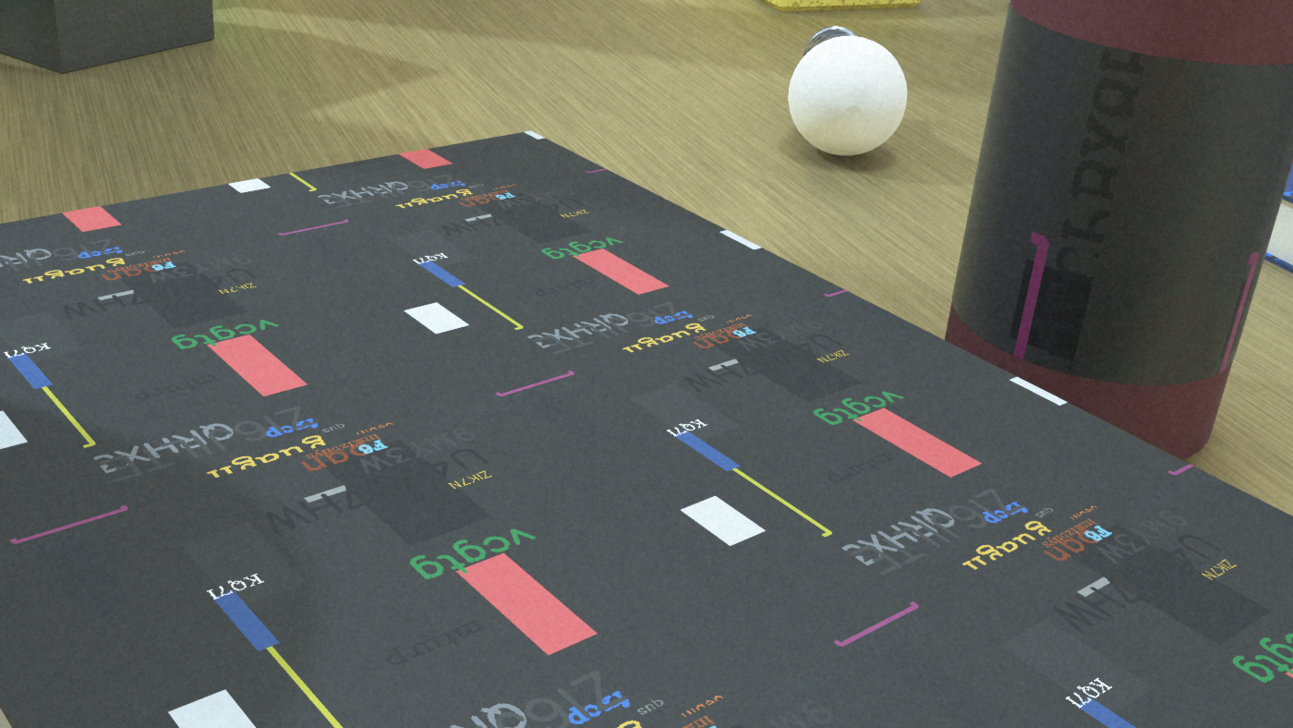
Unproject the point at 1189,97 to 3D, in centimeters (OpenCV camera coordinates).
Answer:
(7.5, -3.7, 20.0)

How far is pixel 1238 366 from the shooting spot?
264 mm

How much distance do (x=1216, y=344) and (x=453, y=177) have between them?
5.22 inches

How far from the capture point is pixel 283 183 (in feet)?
0.830

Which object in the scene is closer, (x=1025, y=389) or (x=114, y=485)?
(x=114, y=485)

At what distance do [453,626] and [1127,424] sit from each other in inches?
4.83

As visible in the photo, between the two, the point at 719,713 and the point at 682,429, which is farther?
the point at 682,429

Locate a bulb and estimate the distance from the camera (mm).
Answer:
(846, 92), 335 mm

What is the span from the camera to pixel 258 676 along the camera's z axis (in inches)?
5.46

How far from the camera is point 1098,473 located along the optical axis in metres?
0.186

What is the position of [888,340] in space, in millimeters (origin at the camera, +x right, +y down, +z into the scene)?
(36, -4, 216)

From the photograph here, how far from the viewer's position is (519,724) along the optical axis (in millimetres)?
135

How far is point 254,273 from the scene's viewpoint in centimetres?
21.9

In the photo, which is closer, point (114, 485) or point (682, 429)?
point (114, 485)

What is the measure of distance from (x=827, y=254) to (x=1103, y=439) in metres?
0.110

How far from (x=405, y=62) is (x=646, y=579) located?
0.268 metres

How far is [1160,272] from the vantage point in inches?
8.34

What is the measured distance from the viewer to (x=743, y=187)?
32.8 cm
